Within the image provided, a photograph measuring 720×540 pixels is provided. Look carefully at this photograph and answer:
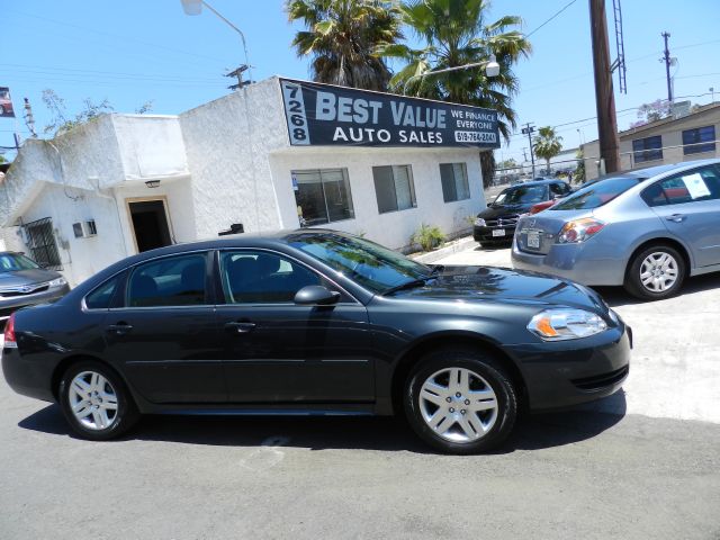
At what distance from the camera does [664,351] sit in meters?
4.65

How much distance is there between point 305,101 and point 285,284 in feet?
25.7

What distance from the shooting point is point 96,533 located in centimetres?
299

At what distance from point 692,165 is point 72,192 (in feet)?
40.7

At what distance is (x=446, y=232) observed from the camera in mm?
16250

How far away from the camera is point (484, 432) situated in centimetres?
330

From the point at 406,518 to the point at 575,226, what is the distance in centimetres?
433

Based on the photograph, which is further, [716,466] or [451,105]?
[451,105]

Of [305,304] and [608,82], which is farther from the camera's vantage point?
[608,82]

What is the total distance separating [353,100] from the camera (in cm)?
1191

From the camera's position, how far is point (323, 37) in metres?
19.7

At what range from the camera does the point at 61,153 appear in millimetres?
12336

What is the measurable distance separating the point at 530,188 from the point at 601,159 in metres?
1.76

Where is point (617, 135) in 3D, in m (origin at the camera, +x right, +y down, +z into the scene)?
(5.87, -3.07, 12.56)

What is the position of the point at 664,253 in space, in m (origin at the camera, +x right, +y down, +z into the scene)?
(3.32, -0.18, 6.01)

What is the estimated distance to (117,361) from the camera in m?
4.07

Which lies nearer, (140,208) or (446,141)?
(140,208)

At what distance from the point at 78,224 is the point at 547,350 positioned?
41.1ft

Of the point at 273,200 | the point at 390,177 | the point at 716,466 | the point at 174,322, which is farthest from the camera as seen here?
the point at 390,177

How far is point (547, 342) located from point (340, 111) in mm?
9258

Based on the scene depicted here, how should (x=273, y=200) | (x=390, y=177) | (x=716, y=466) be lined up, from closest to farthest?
(x=716, y=466)
(x=273, y=200)
(x=390, y=177)

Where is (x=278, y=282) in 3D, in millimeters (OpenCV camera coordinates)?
(-561, 89, 3785)

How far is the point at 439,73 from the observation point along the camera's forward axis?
19.4 m
